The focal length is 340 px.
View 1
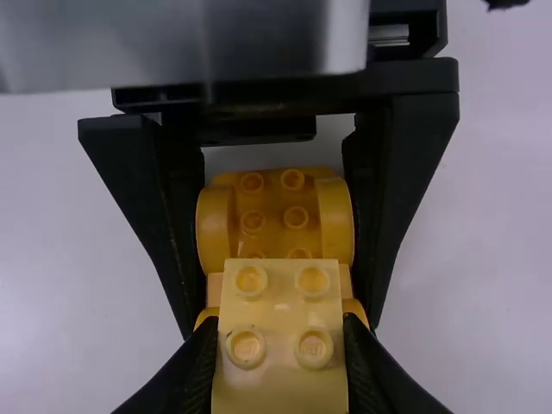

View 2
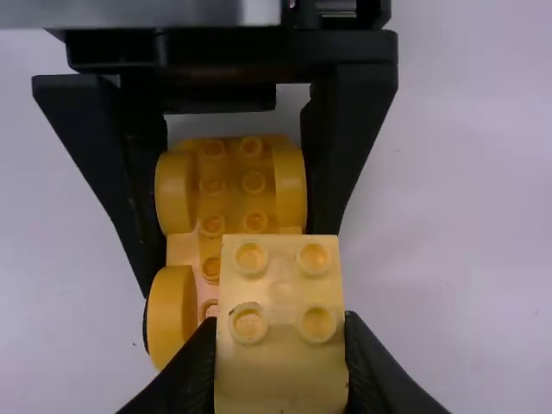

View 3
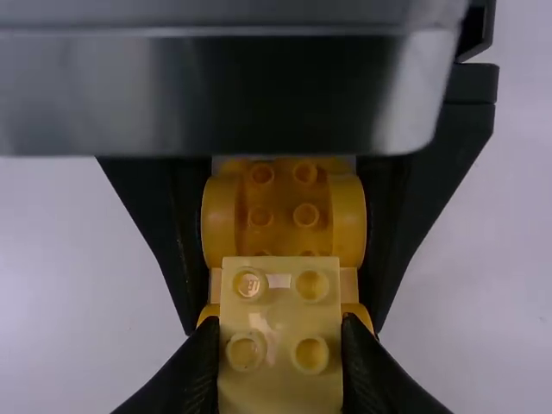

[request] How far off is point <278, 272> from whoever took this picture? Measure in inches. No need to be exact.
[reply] The camera sees point <278, 272> at a depth of 4 inches.
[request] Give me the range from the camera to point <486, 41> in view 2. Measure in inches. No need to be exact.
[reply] The distance between the lens and point <486, 41> in view 2 is 8 inches.
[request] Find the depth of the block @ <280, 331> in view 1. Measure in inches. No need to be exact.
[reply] Along the camera's viewing axis, the block @ <280, 331> in view 1 is 3 inches out.
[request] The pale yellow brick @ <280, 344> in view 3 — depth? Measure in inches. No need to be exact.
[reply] The depth of the pale yellow brick @ <280, 344> in view 3 is 3 inches.
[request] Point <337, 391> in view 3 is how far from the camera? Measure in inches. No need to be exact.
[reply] Point <337, 391> in view 3 lies at roughly 3 inches from the camera.
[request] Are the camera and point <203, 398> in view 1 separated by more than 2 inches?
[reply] yep
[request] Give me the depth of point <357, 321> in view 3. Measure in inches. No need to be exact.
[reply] From the look of it, point <357, 321> in view 3 is 3 inches from the camera.
